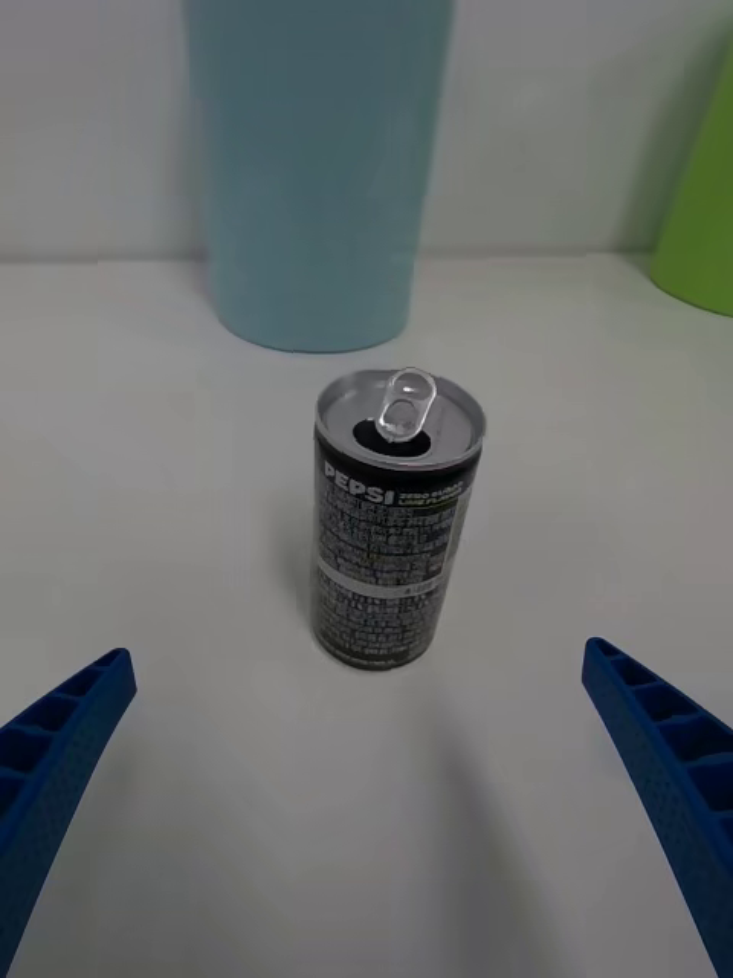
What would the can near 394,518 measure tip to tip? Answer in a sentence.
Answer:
The longest measurement of the can near 394,518 is around 0.106 m.
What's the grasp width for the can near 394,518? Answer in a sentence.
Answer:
The can near 394,518 has a width of 0.048 m.
